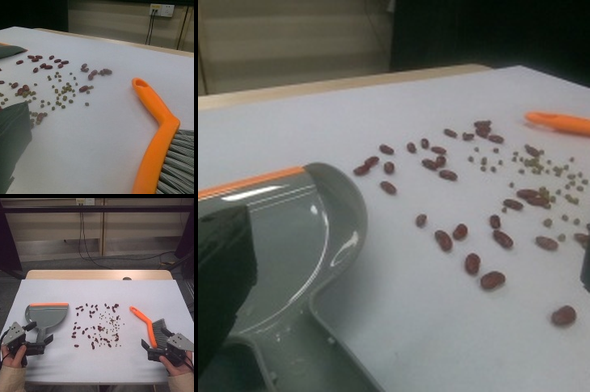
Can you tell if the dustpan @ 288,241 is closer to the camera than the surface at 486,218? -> yes
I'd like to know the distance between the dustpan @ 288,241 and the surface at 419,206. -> approx. 9.9 cm
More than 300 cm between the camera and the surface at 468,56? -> no
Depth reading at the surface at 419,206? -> approx. 26.6 cm
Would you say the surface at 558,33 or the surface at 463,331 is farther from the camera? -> the surface at 558,33
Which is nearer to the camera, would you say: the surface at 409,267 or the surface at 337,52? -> the surface at 409,267
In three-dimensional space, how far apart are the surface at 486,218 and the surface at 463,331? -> approx. 10.3 cm
